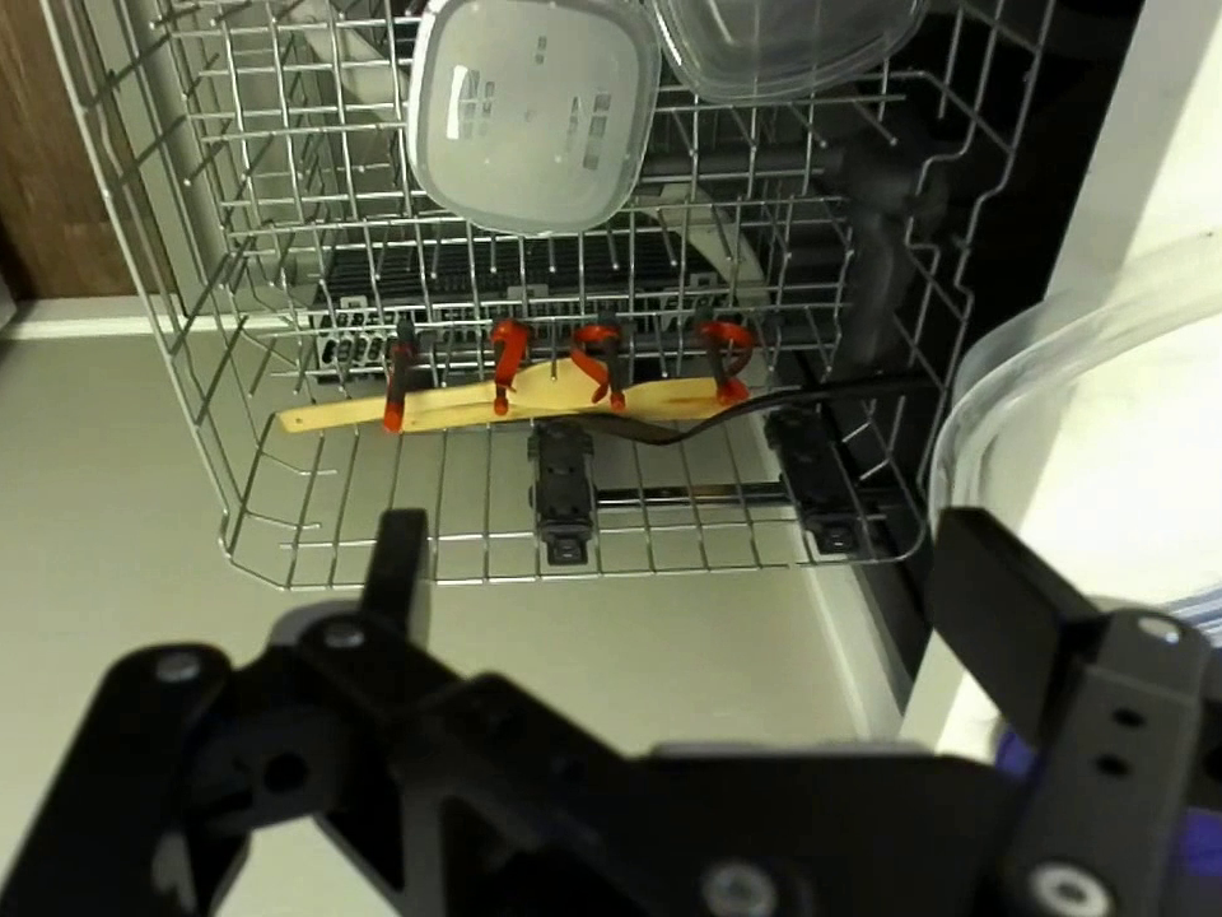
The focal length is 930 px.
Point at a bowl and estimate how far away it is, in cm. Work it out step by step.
Location: (531, 121)
Edges: (407, 117), (652, 117)
Span in the image = 652 − 407 = 245 px
Actual span ≈ 15.1 cm
Distance = focal length × actual span ÷ span in the image = 930 × 15.1 ÷ 245 = 57.3 cm
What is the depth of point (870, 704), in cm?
77.3
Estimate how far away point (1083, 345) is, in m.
0.339
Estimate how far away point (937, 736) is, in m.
0.498
